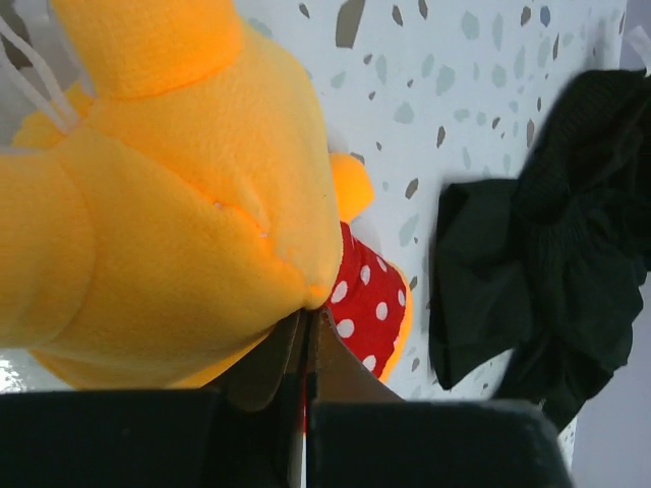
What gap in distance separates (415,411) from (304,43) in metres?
0.18

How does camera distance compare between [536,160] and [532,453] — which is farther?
[536,160]

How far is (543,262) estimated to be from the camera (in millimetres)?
293

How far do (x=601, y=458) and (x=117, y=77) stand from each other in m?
0.80

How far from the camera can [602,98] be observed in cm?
31.5

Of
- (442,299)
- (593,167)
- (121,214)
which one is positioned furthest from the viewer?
(593,167)

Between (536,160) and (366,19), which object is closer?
(366,19)

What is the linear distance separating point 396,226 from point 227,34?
0.510ft

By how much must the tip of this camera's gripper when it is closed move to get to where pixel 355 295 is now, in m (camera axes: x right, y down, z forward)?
(0.017, -0.005, 0.009)

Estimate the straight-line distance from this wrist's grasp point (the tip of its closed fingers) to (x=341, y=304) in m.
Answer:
0.01

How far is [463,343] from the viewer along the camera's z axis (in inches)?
11.48

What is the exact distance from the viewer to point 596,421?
59.5 centimetres

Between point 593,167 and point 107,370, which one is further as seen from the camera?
point 593,167

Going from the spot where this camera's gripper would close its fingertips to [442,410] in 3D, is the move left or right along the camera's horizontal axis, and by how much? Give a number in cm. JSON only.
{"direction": "right", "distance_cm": 1.7}

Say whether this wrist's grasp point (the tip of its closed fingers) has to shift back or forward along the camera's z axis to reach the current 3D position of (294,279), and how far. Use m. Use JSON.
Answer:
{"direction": "back", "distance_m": 0.030}

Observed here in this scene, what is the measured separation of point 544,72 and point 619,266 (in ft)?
0.54

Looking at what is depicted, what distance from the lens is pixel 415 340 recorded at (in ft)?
0.93

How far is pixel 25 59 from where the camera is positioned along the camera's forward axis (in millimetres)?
121

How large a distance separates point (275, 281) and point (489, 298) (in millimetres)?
214

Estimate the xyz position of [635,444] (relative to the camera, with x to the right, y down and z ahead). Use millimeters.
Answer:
(433, 282, 560)

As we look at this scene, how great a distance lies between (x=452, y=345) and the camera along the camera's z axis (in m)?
0.28

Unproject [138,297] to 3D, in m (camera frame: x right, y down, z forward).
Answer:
(-0.050, 0.013, 0.103)

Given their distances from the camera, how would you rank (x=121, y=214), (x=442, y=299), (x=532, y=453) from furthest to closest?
(x=442, y=299)
(x=121, y=214)
(x=532, y=453)

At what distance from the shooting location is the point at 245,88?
4.42 inches

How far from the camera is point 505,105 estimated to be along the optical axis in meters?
0.28

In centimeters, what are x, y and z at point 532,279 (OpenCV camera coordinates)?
(15.5, 2.5, 30.4)

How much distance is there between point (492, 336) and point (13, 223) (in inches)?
12.00
